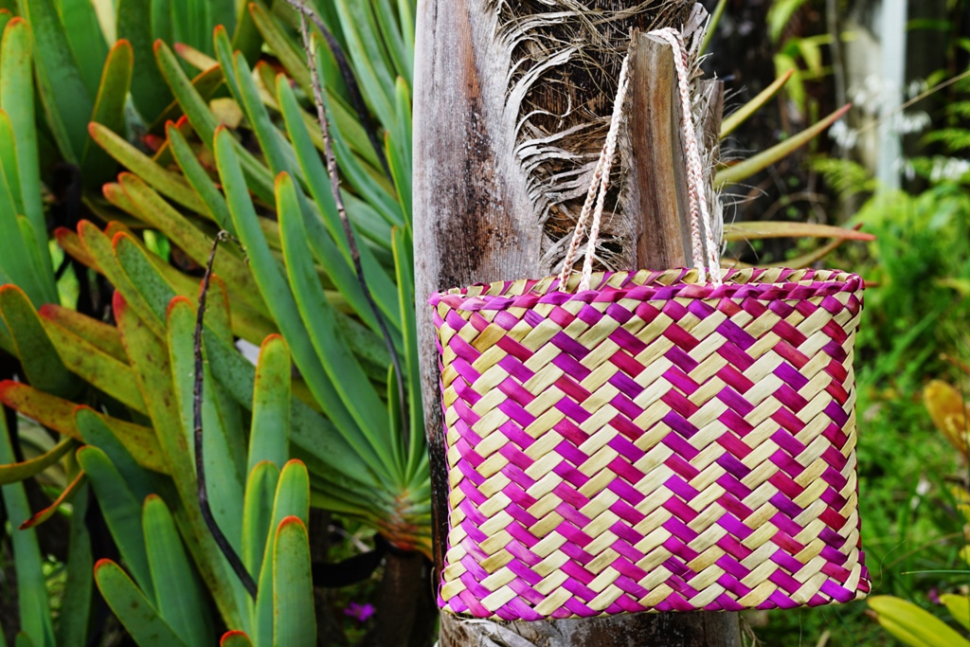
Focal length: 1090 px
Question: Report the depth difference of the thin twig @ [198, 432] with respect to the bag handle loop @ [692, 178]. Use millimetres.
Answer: About 264 millimetres

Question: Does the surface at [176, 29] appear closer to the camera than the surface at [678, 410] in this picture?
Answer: No

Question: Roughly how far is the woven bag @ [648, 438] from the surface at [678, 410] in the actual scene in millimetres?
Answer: About 25 millimetres

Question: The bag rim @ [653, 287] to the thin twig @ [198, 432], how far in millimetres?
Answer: About 489 millimetres

